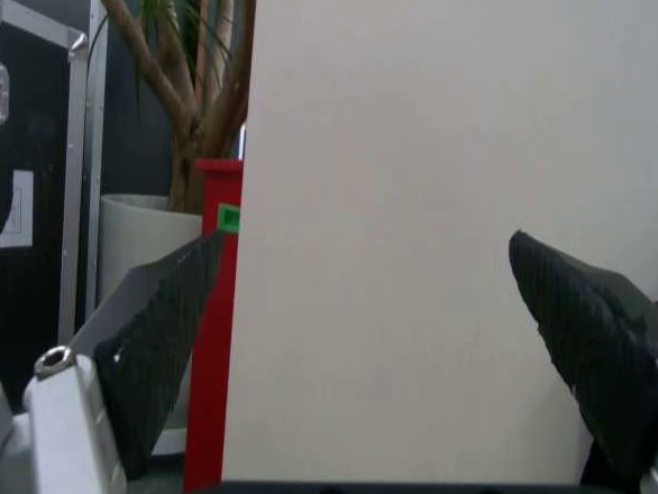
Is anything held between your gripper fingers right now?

No, your fingers are open and there is nothing held between them.

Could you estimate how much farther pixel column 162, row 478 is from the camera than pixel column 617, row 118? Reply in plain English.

0.499 m, approximately.

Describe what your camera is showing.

Two dark gripper fingers are spread open in front of a large plain off-white surface, with a red upright object, a plant in a pale pot and a black case with metal edges on the left.

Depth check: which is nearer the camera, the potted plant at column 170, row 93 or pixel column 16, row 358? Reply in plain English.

Pixel column 16, row 358 is closest.

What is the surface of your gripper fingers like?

The dark fingers have a rough, ridged texture along their inner edges.

